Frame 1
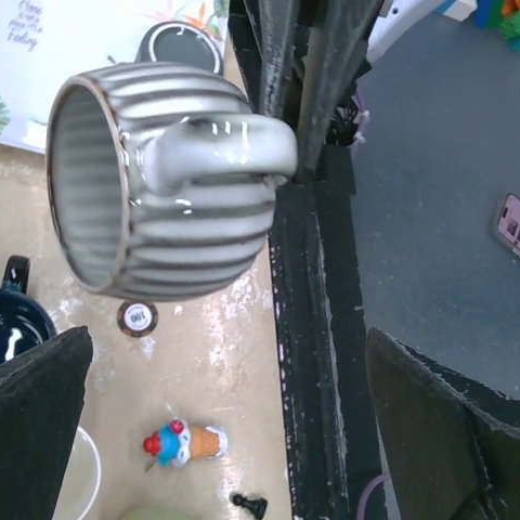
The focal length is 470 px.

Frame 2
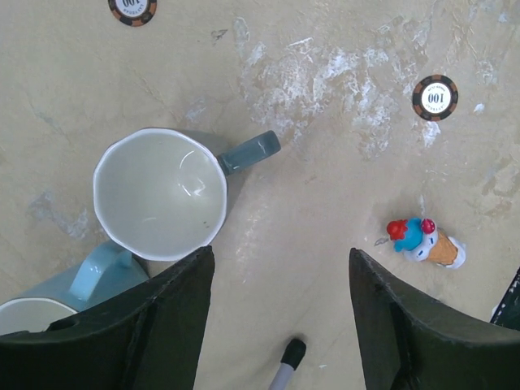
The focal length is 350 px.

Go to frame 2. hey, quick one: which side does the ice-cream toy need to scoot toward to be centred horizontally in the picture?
Left
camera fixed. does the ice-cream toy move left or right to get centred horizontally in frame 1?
Right
